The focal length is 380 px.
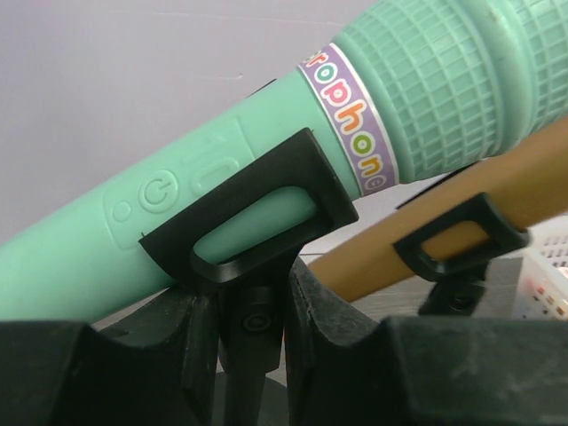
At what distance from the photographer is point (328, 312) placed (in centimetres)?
8.8

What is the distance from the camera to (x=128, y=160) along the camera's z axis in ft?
1.116

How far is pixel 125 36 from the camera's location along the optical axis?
27.9cm

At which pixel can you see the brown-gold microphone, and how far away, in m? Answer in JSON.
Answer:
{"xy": [493, 191], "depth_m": 0.158}

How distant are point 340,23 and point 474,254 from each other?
218mm

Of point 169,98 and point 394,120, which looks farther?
point 169,98

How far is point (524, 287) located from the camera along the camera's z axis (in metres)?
0.338

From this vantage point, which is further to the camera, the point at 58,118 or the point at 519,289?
the point at 519,289

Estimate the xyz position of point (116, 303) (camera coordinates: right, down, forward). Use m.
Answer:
(-0.040, 0.021, 0.088)

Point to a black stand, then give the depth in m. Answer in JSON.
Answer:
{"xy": [252, 355], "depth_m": 0.116}

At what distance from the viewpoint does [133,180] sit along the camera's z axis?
0.081 m

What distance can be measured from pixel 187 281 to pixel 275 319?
0.035 m

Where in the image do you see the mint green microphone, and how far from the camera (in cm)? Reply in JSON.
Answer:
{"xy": [211, 153], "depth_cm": 7.9}

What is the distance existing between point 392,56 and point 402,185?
1.197ft

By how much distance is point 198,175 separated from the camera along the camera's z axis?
0.078m

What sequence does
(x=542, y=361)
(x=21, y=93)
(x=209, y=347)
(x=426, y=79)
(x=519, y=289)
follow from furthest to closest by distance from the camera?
(x=519, y=289)
(x=21, y=93)
(x=209, y=347)
(x=426, y=79)
(x=542, y=361)

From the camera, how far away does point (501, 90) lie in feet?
0.247

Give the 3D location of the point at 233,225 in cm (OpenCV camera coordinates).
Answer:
(-1.1, 0.3, 8.0)

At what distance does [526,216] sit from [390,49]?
0.381 ft

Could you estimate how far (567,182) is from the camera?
0.483ft
